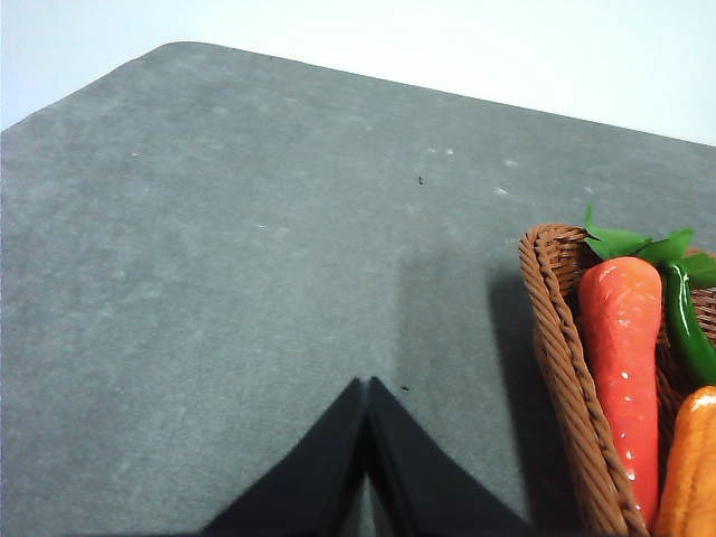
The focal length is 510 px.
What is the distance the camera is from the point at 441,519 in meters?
0.070

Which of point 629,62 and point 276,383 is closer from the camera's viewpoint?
point 276,383

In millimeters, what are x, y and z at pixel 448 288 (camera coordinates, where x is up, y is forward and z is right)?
(-14, 351, 52)

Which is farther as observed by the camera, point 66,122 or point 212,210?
point 66,122

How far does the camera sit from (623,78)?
684 millimetres

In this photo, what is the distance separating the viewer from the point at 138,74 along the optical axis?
567 millimetres

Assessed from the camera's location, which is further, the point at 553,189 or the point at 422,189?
the point at 553,189

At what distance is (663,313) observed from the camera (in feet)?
0.965

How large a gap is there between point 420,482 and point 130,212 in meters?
0.337

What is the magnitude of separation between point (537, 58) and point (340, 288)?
512 mm

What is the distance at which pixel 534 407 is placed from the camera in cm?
27.8

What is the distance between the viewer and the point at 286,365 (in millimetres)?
272

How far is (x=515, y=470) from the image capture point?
0.245 meters

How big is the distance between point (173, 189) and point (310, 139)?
16.4 cm

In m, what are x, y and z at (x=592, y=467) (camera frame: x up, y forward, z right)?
(-0.070, 0.179, 0.077)

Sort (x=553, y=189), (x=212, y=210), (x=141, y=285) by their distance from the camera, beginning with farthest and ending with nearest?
(x=553, y=189) → (x=212, y=210) → (x=141, y=285)

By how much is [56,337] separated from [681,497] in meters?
0.295

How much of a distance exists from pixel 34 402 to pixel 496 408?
0.223 metres

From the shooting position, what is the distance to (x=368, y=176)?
466 mm

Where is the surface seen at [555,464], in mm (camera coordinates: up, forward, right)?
(-97, 251, 90)

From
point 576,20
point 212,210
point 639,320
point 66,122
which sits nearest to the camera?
point 639,320

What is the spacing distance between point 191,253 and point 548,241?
223 mm

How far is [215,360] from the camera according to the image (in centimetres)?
26.6
